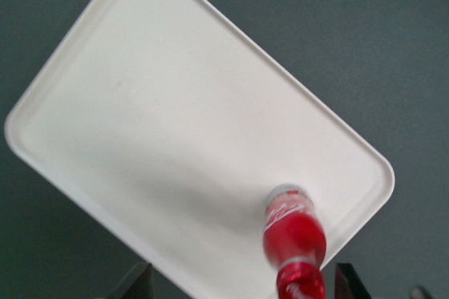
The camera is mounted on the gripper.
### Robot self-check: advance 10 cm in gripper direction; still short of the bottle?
no

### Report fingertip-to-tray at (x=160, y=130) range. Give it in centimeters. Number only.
22.2

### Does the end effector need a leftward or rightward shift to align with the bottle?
right

